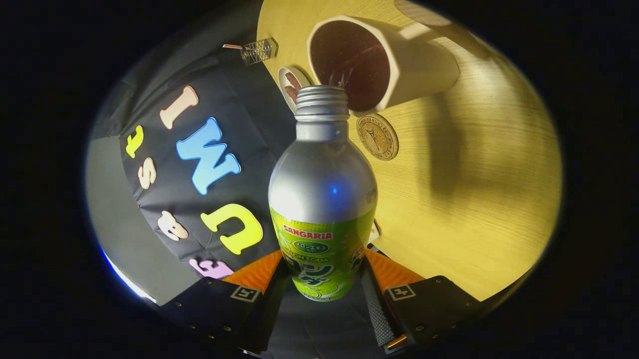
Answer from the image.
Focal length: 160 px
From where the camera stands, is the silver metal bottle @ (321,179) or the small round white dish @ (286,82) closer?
It's the silver metal bottle.
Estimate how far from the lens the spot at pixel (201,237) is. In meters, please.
The depth is 0.673 meters.
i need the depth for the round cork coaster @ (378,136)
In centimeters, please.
It's roughly 27.8 centimeters from the lens.
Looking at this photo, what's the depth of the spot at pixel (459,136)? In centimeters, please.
I'd say 13.8 centimeters.
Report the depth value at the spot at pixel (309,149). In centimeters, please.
Roughly 7.9 centimeters from the viewpoint.
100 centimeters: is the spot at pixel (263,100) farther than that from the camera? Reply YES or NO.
NO
